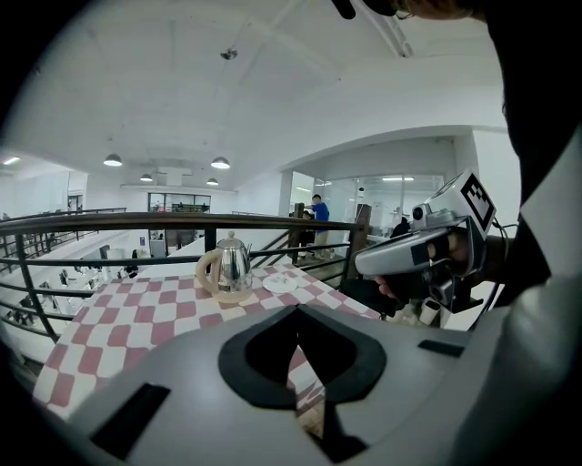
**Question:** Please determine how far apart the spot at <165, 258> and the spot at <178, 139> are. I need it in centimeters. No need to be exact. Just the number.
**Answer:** 496

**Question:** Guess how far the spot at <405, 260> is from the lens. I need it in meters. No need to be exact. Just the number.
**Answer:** 0.11

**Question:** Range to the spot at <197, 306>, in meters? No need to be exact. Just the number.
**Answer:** 0.37

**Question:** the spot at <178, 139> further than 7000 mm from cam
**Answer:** No.

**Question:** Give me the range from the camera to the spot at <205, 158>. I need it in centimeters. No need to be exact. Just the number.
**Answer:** 436

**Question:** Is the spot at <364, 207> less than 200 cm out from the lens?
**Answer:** Yes.

